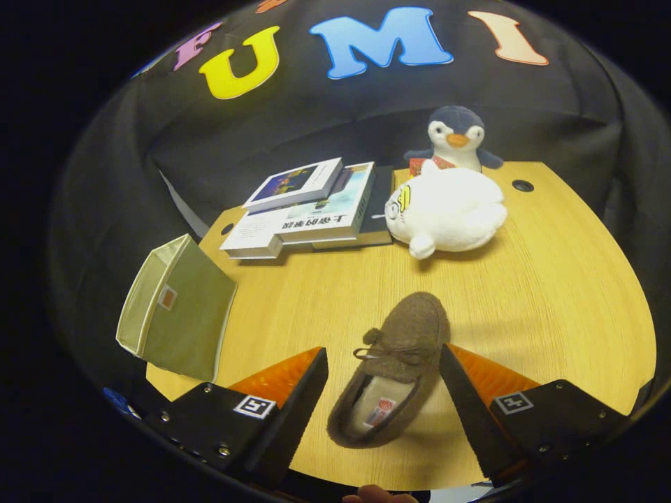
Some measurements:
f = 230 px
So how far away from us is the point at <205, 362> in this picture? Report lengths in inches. 13.0 inches
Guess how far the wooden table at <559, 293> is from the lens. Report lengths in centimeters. 21.1 centimeters
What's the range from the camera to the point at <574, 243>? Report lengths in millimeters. 243 millimeters
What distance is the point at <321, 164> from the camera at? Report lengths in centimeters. 55.4 centimeters
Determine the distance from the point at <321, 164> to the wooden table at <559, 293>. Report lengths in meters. 0.599 meters
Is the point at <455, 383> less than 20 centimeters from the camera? yes
